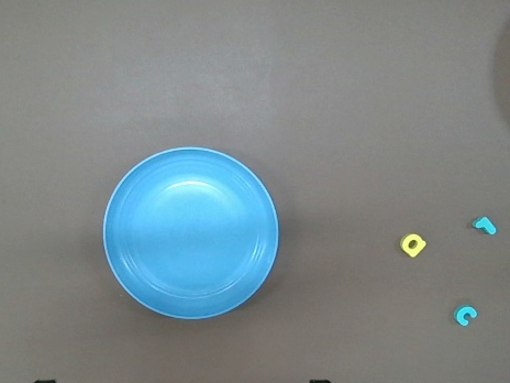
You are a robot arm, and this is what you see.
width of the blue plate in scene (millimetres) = 196
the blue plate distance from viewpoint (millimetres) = 497
